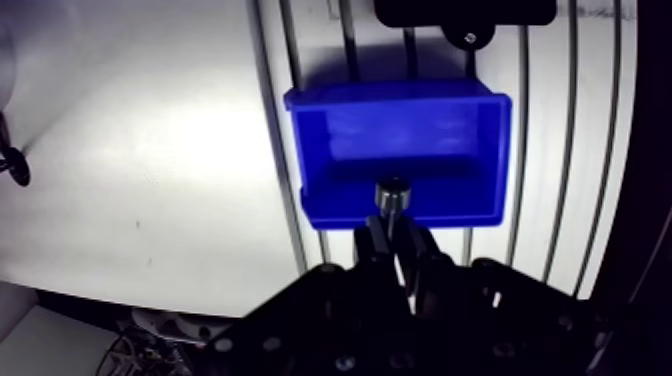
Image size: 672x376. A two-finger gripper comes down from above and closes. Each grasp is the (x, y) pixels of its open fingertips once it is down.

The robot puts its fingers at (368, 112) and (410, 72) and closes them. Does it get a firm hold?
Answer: No

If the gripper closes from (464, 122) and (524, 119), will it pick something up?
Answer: Yes

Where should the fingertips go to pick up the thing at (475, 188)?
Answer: [[391, 75], [394, 109]]

